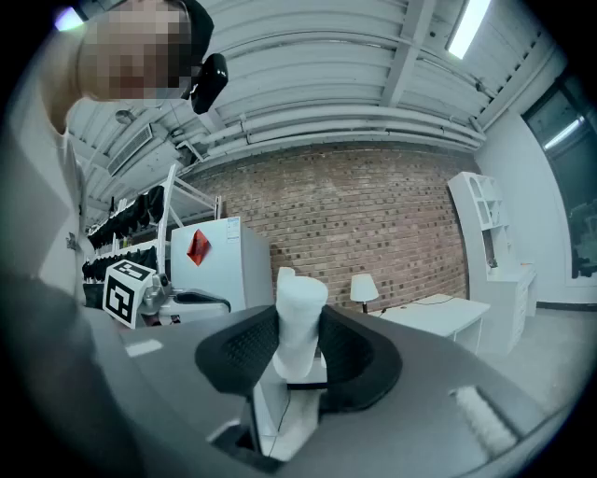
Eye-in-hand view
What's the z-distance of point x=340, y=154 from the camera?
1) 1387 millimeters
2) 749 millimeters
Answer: 1) 1387 millimeters
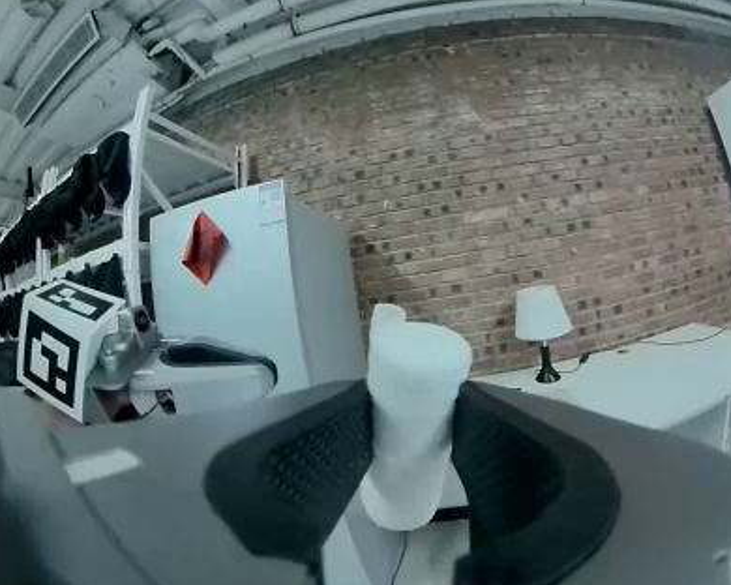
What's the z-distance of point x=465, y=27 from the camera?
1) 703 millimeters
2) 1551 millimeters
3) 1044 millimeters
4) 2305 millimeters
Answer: 3) 1044 millimeters
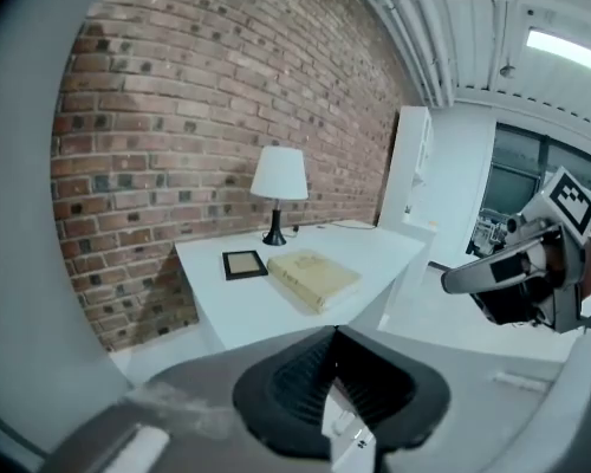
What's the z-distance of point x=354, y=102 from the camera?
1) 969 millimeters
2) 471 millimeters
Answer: 1) 969 millimeters
